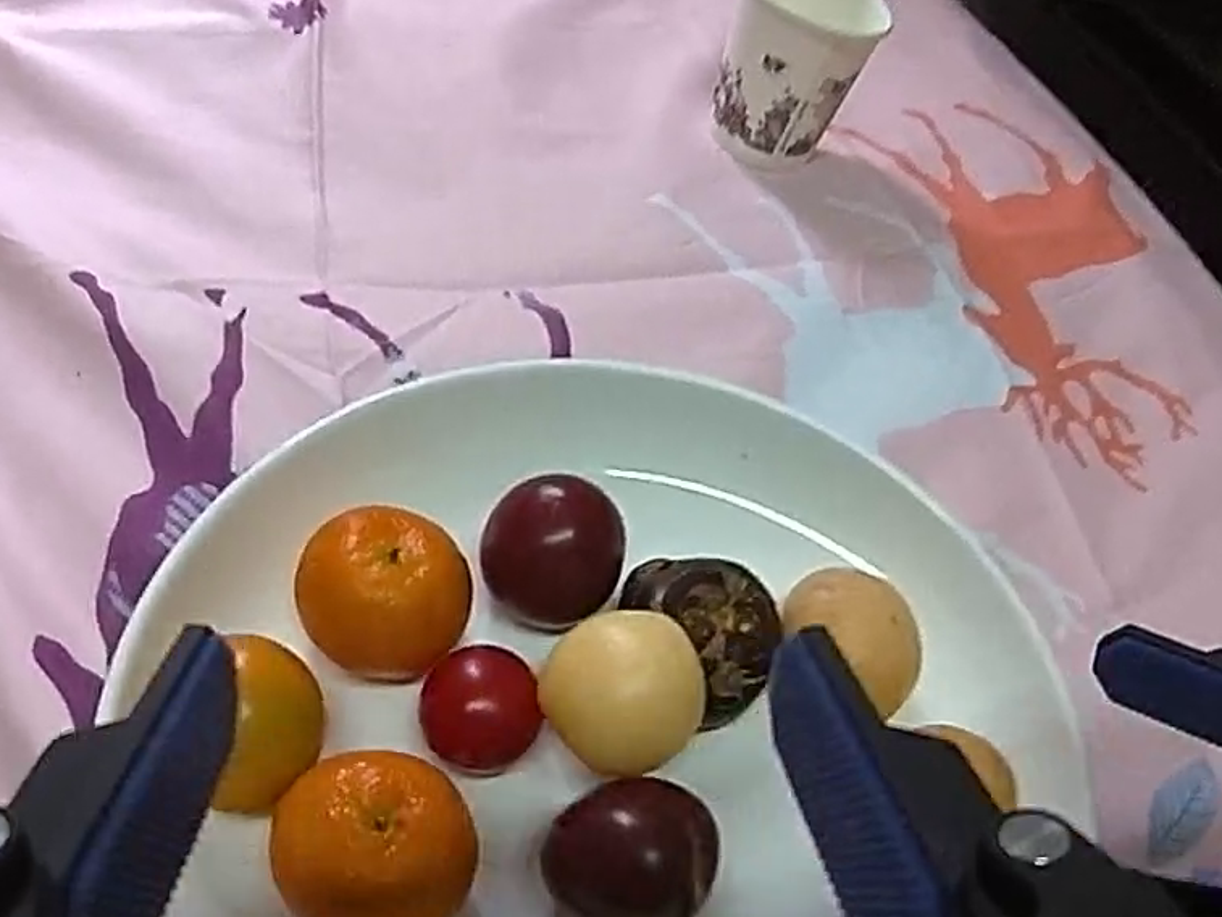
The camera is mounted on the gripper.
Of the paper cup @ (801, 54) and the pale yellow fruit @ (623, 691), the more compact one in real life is the pale yellow fruit.
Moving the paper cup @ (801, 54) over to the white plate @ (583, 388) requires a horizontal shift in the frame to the left.
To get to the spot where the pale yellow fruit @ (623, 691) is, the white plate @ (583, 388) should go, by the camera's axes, 0 centimetres to the right, 7 centimetres down and 8 centimetres back.
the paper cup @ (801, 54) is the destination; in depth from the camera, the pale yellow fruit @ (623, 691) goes farther
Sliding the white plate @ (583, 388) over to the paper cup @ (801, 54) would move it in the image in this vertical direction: up.
